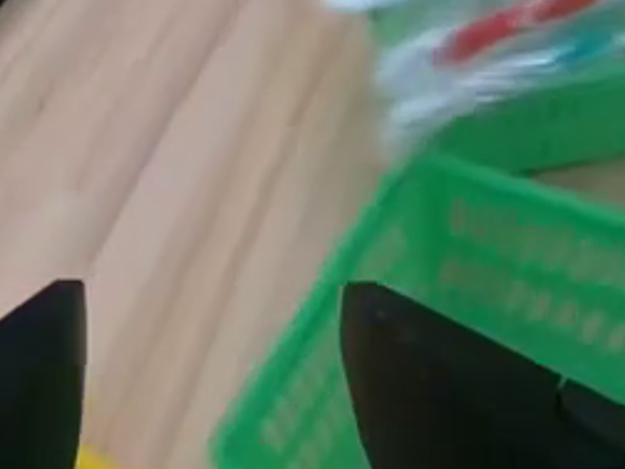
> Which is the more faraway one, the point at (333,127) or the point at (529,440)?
point at (333,127)
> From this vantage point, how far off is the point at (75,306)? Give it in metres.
0.096
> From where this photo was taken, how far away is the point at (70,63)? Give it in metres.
0.371
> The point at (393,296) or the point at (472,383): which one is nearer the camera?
point at (472,383)
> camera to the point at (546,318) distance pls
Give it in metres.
0.263
